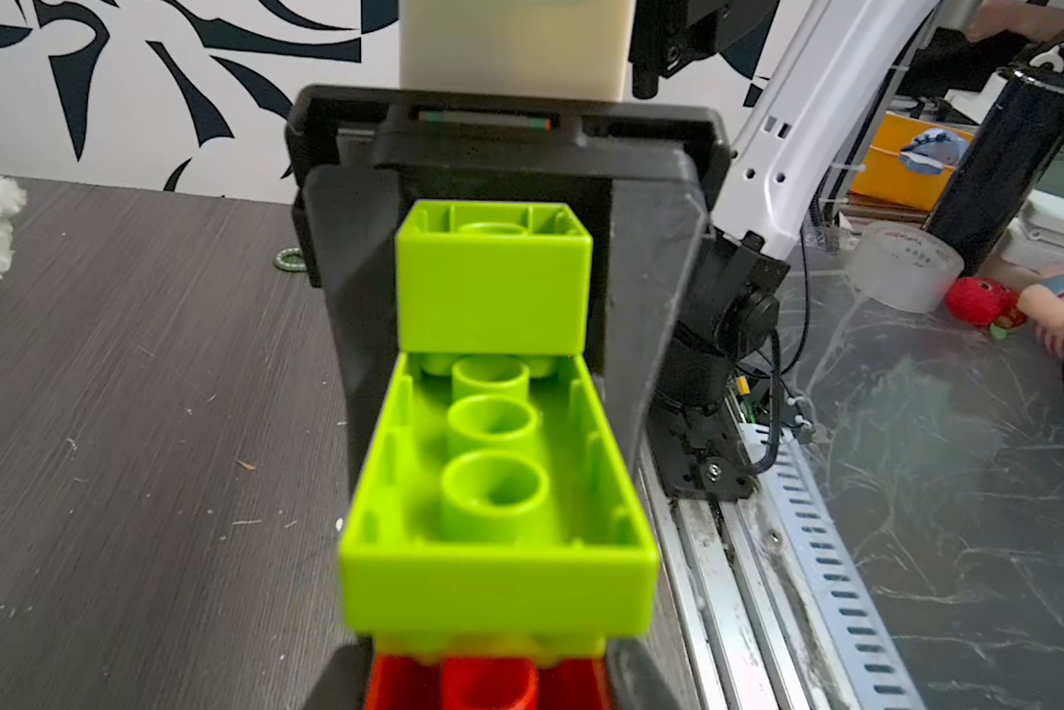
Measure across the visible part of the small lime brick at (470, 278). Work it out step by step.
Physical size ≈ 2.8 cm
Edge pixels: (396, 277), (589, 281)
Size in the image = √((589 − 396)² + (281 − 277)²) = 193 px
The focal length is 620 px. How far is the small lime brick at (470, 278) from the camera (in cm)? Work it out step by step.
Depth = focal length × physical size / size in the image = 620 × 2.8 / 193 = 9.0 cm
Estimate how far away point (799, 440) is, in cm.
49.4
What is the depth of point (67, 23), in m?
0.645
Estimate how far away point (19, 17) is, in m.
0.641
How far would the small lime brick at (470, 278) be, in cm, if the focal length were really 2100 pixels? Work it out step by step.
Depth = focal length × physical size / size in the image = 2100 × 2.8 / 193 = 30.5 cm
